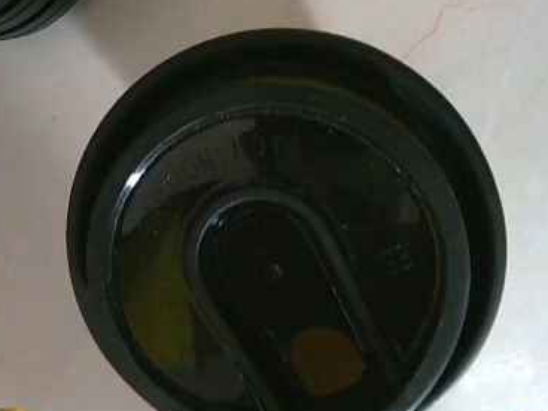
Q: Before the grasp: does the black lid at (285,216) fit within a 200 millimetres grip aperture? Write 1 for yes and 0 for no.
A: 1
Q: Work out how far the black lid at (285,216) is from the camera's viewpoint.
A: That's 10.9 centimetres.
